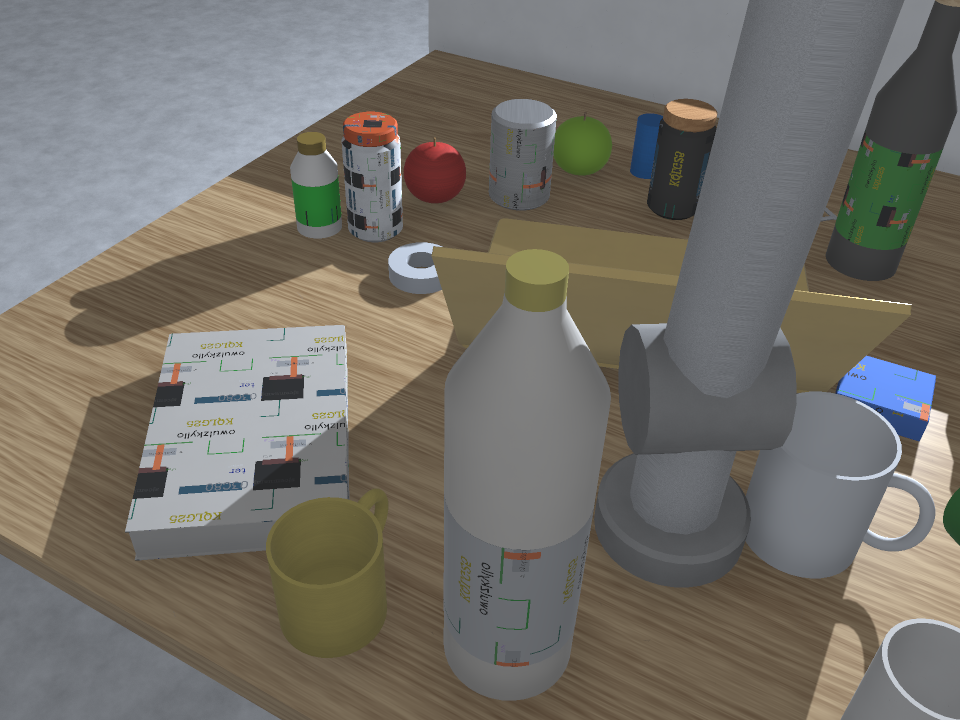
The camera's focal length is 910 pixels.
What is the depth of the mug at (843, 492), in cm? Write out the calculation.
Actual size ~ 13.2 cm
Edge pixels: (790, 573), (889, 423)
Size in pixels = sqrt((889 - 790)**2 + (573 - 423)**2) = 180 px
Distance = focal length * actual size / size in pixels = 910 * 13.2 / 180 = 66.7 cm
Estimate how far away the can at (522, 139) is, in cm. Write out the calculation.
Actual size ~ 12.5 cm
Edge pixels: (520, 209), (524, 99)
Size in pixels = sqrt((524 - 520)**2 + (209 - 99)**2) = 110 px
Distance = focal length * actual size / size in pixels = 910 * 12.5 / 110 = 103.4 cm
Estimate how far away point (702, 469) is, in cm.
62.0
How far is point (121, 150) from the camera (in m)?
2.511
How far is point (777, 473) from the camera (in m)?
0.644
